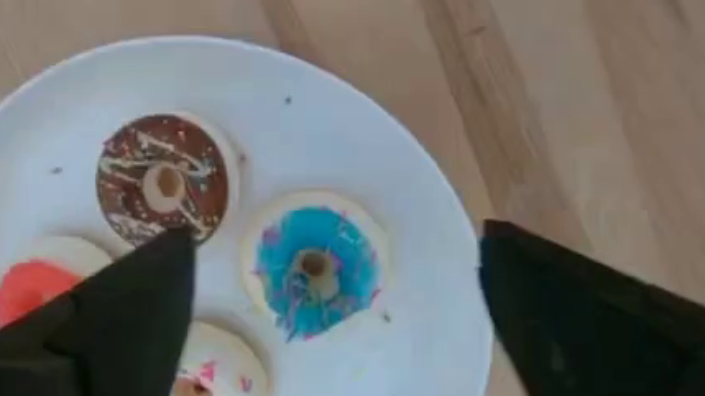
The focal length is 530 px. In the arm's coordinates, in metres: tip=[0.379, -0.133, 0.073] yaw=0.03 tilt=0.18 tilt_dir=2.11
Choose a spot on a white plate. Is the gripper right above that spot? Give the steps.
White plate: at (413, 198)
Spot straight below the gripper: (333, 162)
Offset right in the image ≈ 0.026 m
Offset up in the image ≈ -0.012 m
Image right, in the arm's axes = (cos(yaw), sin(yaw)) = (cos(0.03), sin(0.03)) = (1.000, 0.030)
Image up, in the arm's axes = (-sin(yaw), cos(yaw)) = (-0.030, 1.000)
Move = offset right × image right + offset up × image up = 0.026 × (1.000, 0.030) + (-0.012) × (-0.030, 1.000) = (0.026, -0.011) m
New position = tip + move = (0.379, -0.133) + (0.026, -0.011) = (0.405, -0.144) m
Length of the move = √(0.026² + (-0.011)²) = 0.028 m
Lined up (within 0.02 m)? 0.028 ≥ 0.02, so no
